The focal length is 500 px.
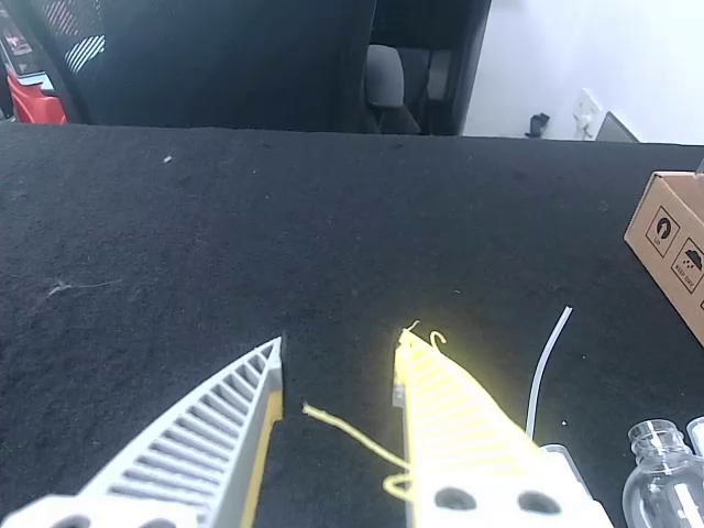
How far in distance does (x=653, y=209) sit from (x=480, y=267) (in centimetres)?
12.2

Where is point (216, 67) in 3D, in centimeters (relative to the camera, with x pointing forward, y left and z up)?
(69.5, 17.3, 26.3)

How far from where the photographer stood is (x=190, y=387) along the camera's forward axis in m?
0.260

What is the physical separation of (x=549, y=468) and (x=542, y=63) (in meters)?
1.878

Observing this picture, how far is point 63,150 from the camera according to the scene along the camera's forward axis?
456mm

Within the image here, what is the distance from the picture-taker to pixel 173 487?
0.080 metres

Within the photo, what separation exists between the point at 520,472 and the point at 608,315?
0.869 feet

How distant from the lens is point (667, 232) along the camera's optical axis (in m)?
0.323

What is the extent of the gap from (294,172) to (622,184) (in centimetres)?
28.1

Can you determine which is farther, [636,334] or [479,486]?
[636,334]

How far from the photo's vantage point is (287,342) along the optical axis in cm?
28.5

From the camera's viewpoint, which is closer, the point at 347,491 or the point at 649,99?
the point at 347,491

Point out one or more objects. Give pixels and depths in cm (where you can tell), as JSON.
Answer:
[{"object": "small bottle", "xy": [660, 474]}, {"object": "thin white tube", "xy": [542, 364], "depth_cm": 27.7}]

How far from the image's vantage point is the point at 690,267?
11.82 inches

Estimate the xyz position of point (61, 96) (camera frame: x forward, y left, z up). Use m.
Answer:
(0.724, 0.404, 0.233)

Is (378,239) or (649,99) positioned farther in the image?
(649,99)

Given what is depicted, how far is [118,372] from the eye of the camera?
26.8 centimetres

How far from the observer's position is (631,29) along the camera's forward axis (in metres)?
1.331
